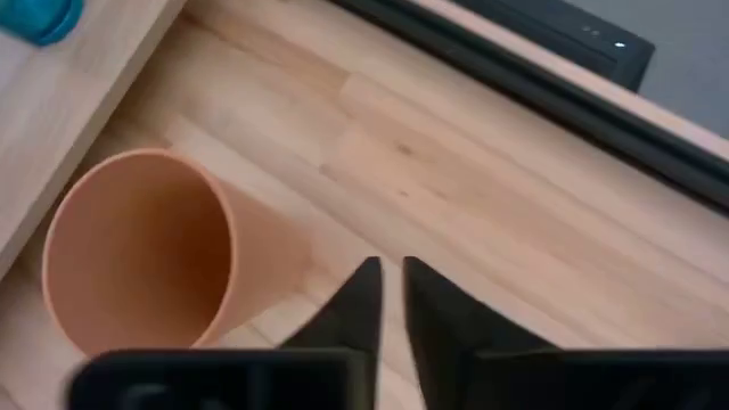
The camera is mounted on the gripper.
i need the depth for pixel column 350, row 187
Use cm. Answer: Close to 25.9 centimeters.
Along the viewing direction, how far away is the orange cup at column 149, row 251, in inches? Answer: Estimated at 7.4 inches.
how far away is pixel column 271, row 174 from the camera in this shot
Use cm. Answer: It's 27.1 centimeters away.
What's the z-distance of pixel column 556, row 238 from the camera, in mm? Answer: Estimated at 230 millimeters.
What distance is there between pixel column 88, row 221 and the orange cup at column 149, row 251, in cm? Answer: Roughly 3.6 centimeters.
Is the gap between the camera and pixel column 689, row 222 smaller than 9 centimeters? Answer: nope
